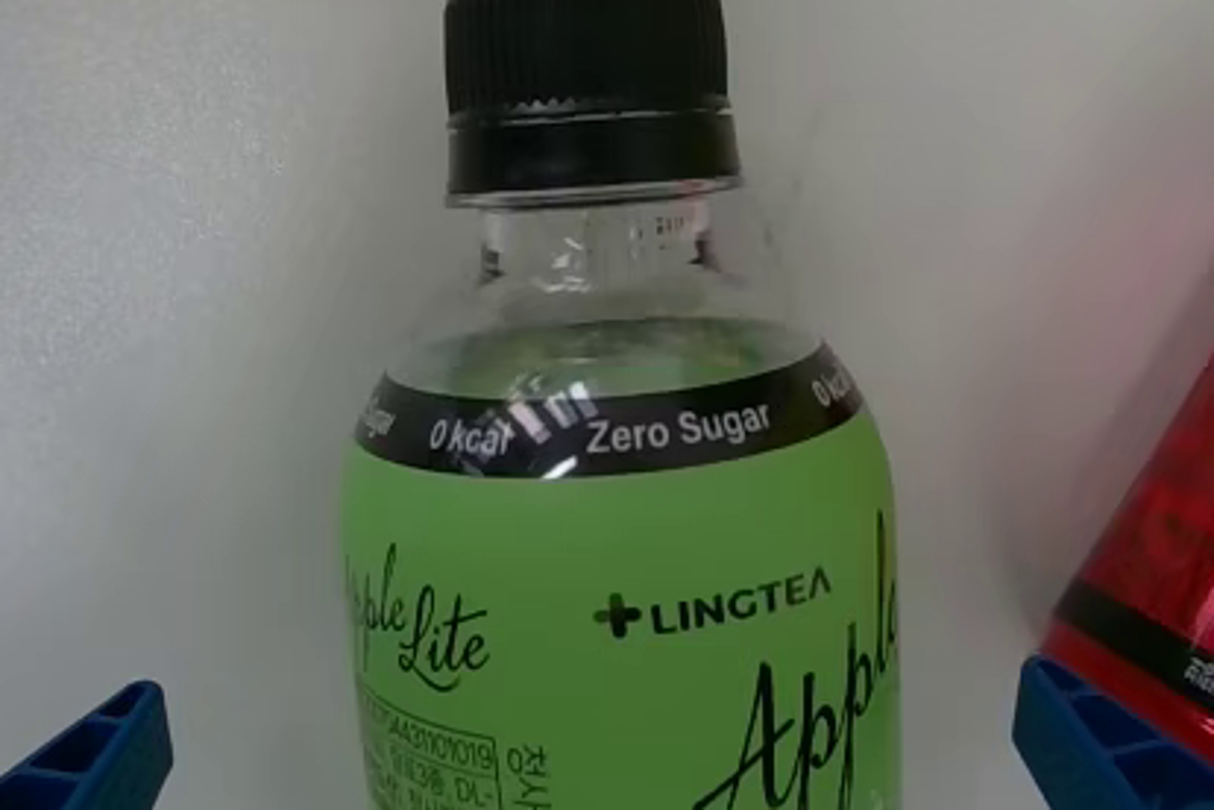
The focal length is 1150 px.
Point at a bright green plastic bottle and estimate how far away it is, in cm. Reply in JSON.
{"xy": [628, 720], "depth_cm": 10.6}
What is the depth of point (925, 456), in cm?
17.9
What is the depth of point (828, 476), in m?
0.112
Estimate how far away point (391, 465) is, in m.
0.114
